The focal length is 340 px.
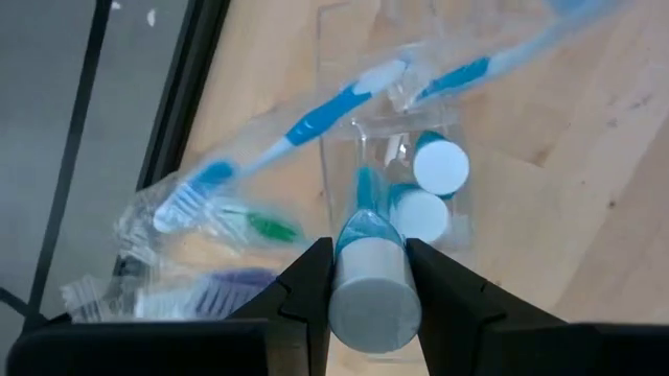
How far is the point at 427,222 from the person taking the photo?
13.7 centimetres

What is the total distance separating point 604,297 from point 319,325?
224mm

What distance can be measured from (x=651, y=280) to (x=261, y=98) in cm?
28.1

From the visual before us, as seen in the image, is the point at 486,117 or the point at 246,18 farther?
the point at 246,18

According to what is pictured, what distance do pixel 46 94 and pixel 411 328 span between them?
1804 mm

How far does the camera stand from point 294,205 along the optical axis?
0.259 meters

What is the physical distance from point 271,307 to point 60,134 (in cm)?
174.0

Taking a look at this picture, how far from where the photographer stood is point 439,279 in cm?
7.8

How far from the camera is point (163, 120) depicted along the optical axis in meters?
0.259

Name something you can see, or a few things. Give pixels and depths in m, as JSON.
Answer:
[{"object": "teal-blue tube", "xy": [368, 274], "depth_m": 0.075}]

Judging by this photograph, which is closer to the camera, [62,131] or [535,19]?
[535,19]

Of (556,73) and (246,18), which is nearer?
(556,73)

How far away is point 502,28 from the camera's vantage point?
0.209m

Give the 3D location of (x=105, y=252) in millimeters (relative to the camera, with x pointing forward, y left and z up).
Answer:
(1394, 965, -253)

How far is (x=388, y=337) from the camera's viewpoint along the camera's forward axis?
76mm

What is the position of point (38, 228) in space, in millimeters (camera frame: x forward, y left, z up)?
(1483, 1324, -163)

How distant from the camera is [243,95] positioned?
257 millimetres

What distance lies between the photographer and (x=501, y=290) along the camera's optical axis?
71 millimetres
